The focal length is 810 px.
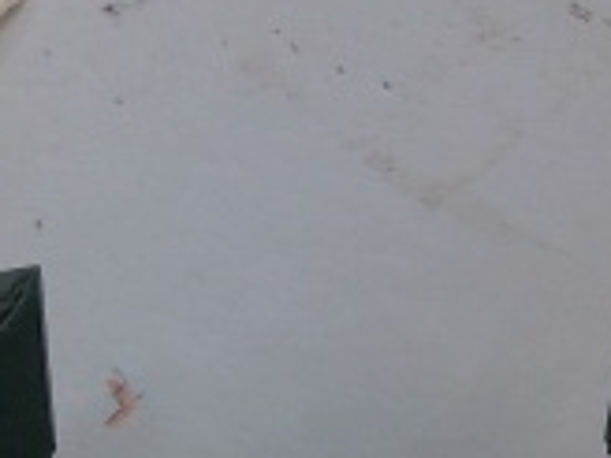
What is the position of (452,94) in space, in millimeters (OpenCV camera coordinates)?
(41, -38, 235)

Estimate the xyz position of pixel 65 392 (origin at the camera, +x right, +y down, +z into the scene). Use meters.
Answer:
(-0.050, 0.034, 0.163)

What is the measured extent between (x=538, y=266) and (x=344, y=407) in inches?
2.43

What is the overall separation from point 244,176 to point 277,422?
0.230ft

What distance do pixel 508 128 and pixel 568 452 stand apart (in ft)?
0.316

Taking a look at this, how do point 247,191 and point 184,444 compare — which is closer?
point 184,444

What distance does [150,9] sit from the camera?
253 millimetres

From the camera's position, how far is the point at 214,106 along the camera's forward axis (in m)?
0.225

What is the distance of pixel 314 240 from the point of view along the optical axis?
7.68 inches

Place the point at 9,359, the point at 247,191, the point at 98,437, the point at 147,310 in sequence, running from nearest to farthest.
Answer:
the point at 9,359 < the point at 98,437 < the point at 147,310 < the point at 247,191

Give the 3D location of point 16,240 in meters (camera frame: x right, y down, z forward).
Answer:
(-0.069, 0.003, 0.189)

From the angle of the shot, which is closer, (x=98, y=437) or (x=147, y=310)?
(x=98, y=437)

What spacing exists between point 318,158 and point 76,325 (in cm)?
7.7

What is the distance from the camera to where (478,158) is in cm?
21.8

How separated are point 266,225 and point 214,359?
0.131ft

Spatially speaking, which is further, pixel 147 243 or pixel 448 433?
pixel 147 243

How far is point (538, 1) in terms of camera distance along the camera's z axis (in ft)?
0.880

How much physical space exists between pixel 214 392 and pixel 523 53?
0.479 ft

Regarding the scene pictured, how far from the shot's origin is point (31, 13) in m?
0.248

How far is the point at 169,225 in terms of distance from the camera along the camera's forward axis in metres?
0.195

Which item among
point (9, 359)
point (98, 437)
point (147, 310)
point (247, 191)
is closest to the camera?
point (9, 359)

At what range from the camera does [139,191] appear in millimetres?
202

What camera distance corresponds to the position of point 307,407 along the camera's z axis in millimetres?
165
